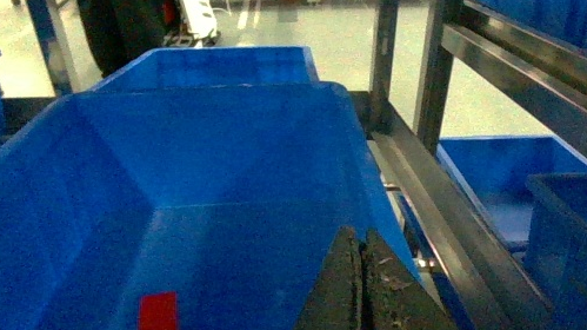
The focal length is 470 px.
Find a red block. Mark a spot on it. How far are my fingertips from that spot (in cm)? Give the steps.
Where the fingertips would meet: pixel (355, 249), depth ≈ 10.1 cm
Red block: pixel (158, 325), depth ≈ 39.7 cm
Ahead = object depth − fingertip depth = 39.7 − 10.1 = 29.6 cm
Right of the fingertips ≈ -14.0 cm
Down from the fingertips ≈ 13.2 cm
Total distance = √(ahead² + right² + down²) = √(29.6² + (-14.0)² + 13.2²) = 35.3 cm
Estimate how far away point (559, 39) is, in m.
0.633
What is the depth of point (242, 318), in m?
0.454
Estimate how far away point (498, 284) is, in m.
0.511
